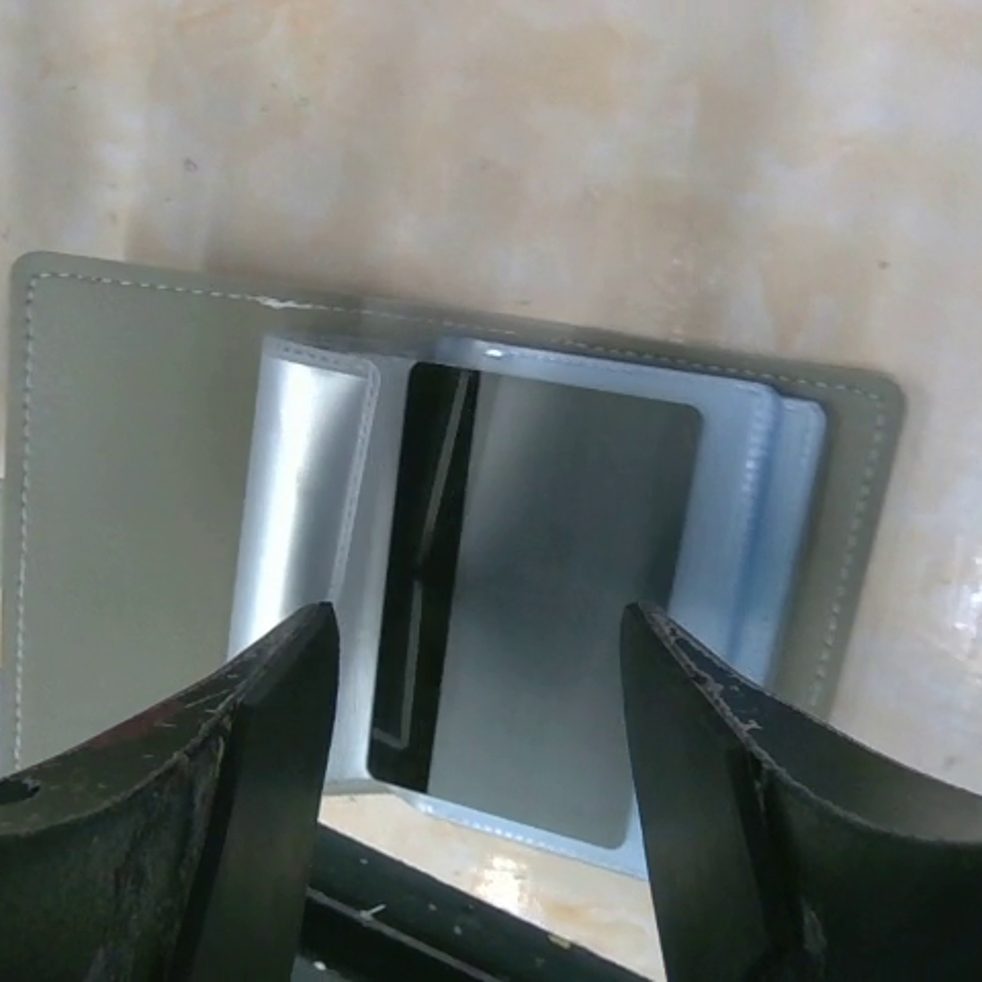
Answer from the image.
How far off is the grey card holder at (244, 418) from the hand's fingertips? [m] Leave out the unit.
0.054
